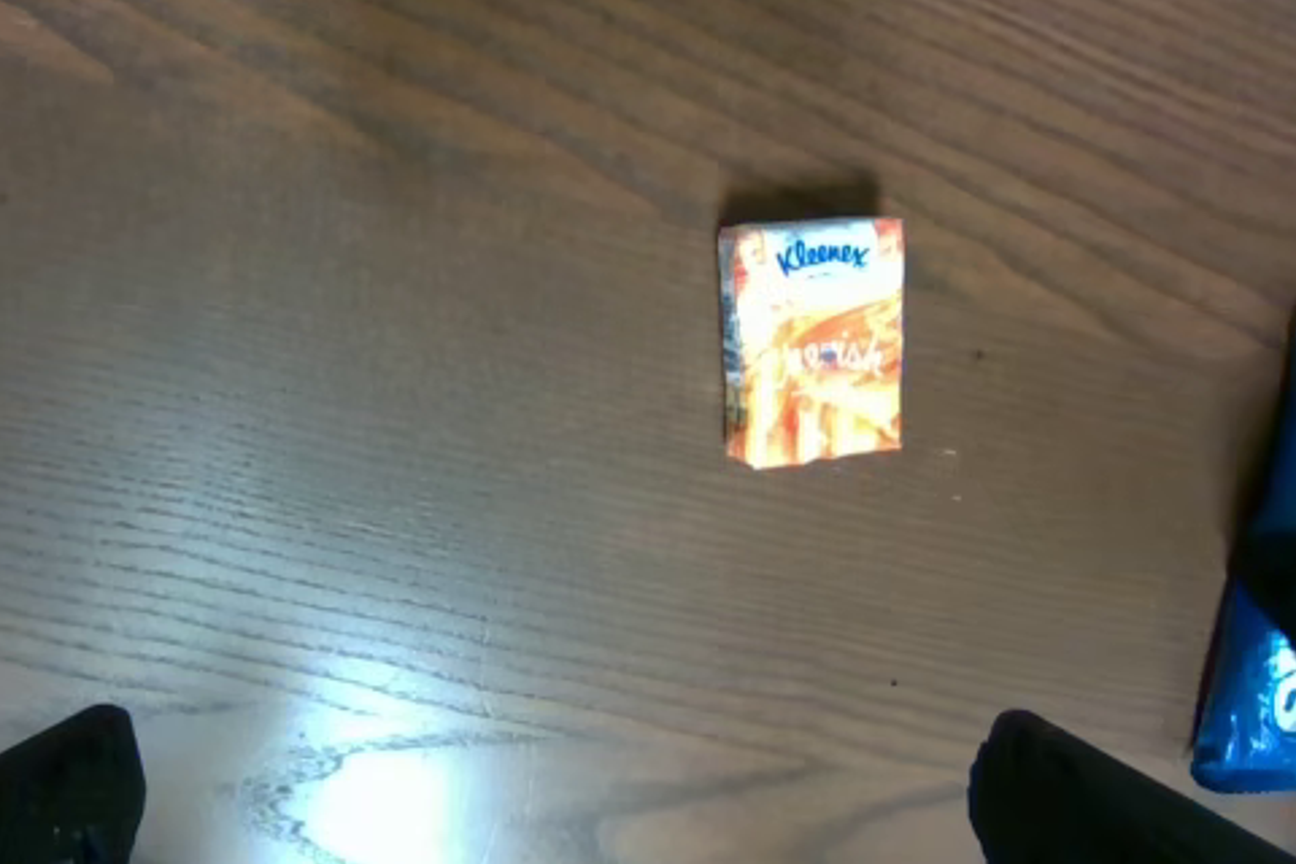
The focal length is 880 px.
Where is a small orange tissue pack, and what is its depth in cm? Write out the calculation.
Location: (811, 274)
Edge pixels: (810, 223), (820, 458)
Apparent size = sqrt((820 - 810)^2 + (458 - 223)^2) = 235 px
Actual size ≈ 7.2 cm
Distance = focal length * actual size / apparent size = 880 * 7.2 / 235 = 27.0 cm
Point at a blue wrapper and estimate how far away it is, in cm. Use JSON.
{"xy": [1275, 743], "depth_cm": 35.4}
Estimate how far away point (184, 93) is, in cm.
24.3
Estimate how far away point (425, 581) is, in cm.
28.9
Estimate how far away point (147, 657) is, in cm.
27.6
